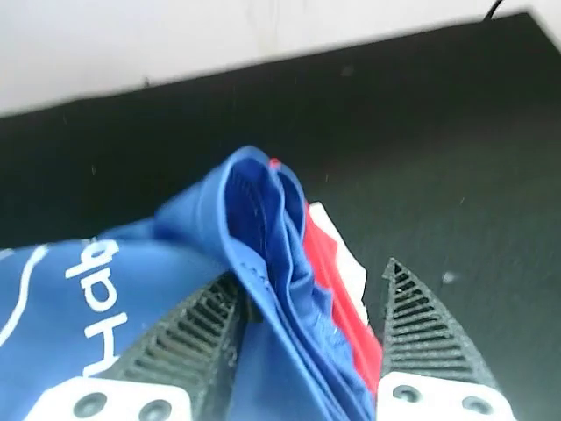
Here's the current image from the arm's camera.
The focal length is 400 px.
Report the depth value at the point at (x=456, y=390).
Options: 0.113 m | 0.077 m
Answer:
0.077 m
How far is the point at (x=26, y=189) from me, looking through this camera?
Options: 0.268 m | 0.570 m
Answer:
0.268 m
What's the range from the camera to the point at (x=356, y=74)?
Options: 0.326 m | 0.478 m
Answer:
0.326 m
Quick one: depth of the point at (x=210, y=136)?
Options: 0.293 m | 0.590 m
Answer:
0.293 m
